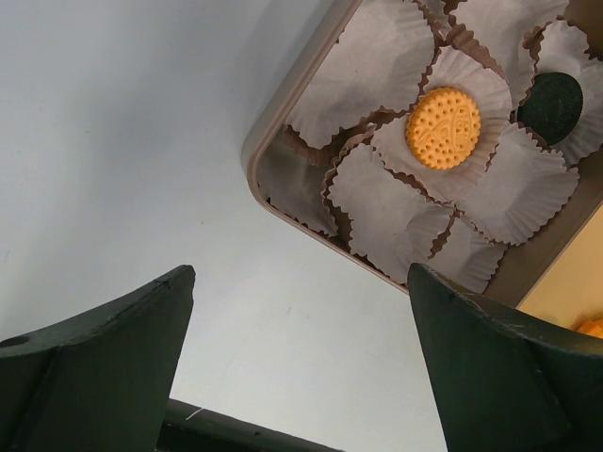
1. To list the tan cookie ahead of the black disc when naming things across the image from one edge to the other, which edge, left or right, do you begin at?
left
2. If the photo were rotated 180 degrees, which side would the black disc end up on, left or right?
left
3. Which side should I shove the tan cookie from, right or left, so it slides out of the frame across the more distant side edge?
right
